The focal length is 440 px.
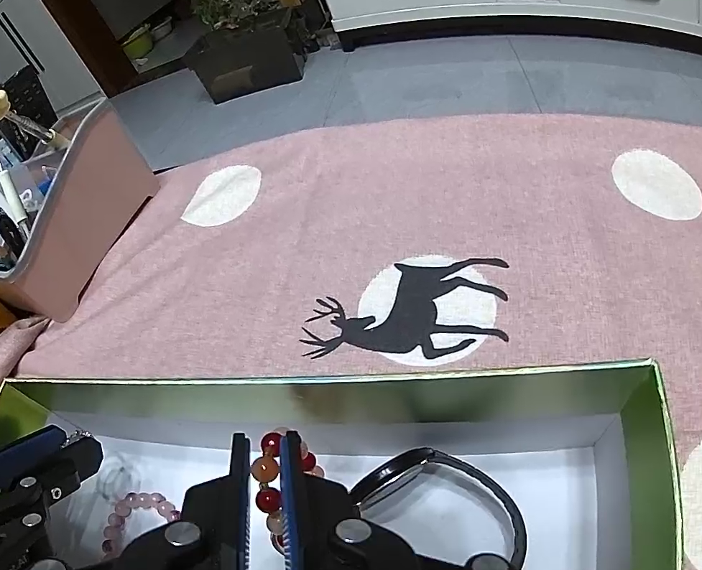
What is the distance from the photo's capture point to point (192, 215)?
328mm

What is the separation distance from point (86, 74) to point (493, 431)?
271.2 centimetres

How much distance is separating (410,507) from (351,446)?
1.43 inches

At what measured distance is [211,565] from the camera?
0.066 m

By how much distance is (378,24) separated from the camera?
141.3 cm

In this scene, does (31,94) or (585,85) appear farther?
(585,85)

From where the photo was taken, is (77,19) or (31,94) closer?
(31,94)

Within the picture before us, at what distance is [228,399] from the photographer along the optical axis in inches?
5.79

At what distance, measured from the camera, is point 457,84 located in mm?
1232

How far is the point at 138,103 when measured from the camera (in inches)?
74.97

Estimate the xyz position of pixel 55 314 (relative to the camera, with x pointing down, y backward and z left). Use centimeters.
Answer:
(1.8, -28.9, 22.8)

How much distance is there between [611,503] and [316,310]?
0.178 metres

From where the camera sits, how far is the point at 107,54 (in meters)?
2.048

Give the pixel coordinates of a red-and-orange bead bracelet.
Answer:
(269, 472)

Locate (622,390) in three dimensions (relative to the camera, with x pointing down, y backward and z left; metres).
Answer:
(0.030, -0.120, -0.089)

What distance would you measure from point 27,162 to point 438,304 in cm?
35.9

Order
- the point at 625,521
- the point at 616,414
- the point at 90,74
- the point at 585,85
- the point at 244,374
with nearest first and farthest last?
the point at 625,521 → the point at 616,414 → the point at 244,374 → the point at 585,85 → the point at 90,74

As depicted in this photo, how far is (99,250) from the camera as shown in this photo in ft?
1.058
